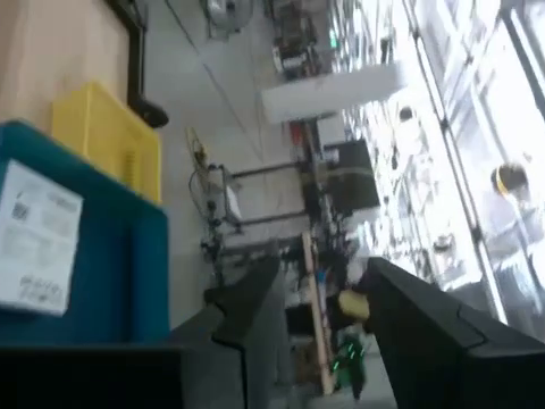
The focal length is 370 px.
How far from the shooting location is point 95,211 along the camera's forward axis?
45.2 centimetres

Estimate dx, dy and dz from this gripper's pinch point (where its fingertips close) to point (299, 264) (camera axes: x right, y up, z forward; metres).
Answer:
(0.216, -0.492, 3.048)

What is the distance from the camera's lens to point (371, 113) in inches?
162.47

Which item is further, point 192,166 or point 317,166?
point 317,166

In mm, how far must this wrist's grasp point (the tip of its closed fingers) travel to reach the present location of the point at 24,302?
297

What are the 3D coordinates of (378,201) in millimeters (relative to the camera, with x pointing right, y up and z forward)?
(952, 26, 3259)

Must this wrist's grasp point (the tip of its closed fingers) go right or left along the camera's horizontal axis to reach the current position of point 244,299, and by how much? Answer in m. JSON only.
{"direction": "left", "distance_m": 0.022}

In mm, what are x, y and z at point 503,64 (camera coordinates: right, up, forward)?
(2146, 1304, 3303)

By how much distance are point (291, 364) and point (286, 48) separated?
3.619m

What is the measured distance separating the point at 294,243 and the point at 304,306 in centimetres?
53.5

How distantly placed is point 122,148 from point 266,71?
4365 mm

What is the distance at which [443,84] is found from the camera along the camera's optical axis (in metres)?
3.857

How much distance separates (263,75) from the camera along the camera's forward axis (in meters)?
4.595

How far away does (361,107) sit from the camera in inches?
164.66

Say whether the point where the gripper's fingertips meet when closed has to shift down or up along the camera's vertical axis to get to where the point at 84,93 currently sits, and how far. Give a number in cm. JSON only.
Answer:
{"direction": "up", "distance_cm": 13.8}

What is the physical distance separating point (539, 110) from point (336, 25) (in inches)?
99.67

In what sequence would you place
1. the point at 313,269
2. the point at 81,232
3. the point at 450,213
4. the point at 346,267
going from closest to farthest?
1. the point at 81,232
2. the point at 313,269
3. the point at 346,267
4. the point at 450,213

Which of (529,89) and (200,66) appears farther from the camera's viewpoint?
(200,66)

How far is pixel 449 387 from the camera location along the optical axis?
6.1 cm

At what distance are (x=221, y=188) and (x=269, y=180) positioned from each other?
0.490 metres

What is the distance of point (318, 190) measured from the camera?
3.359m

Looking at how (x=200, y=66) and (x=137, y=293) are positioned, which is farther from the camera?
(x=200, y=66)

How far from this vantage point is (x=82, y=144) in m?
0.376

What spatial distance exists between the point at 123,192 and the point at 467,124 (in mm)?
3948

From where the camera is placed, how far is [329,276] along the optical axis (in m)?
3.241

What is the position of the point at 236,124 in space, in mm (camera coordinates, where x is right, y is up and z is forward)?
(-426, 964, 4476)

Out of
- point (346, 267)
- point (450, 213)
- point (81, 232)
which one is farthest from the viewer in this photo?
point (450, 213)
